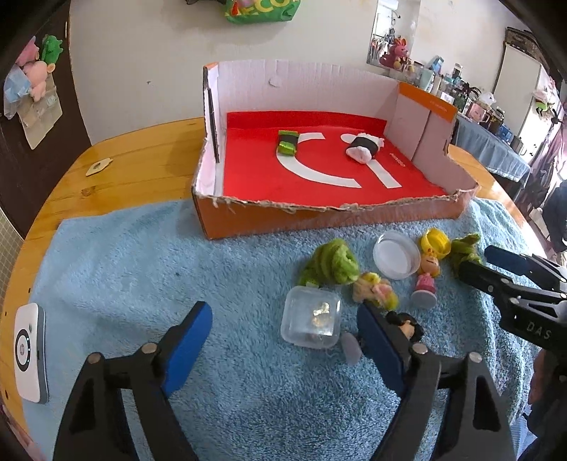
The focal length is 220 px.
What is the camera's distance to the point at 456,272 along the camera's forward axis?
15.1 cm

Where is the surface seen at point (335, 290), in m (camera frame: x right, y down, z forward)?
(0.034, 0.029, 0.141)

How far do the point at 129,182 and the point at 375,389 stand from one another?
1.042ft

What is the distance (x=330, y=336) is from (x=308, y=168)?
0.172 m

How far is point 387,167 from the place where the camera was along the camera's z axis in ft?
0.800

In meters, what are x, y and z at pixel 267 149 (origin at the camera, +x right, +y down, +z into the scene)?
(-0.021, -0.116, 0.244)

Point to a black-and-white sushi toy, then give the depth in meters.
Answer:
[364, 147], 0.232 meters

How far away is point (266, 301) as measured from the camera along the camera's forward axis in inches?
5.33

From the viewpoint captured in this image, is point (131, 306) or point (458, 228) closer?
point (131, 306)

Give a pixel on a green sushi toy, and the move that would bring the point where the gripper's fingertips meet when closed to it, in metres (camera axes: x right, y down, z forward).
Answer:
[287,143], offset (0.004, -0.154, 0.102)

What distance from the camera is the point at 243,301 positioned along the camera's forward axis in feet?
0.441

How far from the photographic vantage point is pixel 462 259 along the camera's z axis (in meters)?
0.142

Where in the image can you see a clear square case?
(310, 321)

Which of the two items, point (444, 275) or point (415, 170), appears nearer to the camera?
point (444, 275)

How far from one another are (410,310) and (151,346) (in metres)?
0.160

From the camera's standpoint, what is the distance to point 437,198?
13.4cm

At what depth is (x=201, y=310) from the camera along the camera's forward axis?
9.7 centimetres

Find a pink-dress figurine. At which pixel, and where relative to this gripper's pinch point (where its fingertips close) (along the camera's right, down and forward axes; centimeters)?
(426, 280), offset (10.8, -0.9, 0.7)

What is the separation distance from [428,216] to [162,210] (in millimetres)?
260

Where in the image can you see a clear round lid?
(396, 253)

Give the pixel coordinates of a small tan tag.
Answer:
[98, 166]

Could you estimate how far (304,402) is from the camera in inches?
3.89

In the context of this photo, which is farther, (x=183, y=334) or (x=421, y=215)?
(x=421, y=215)
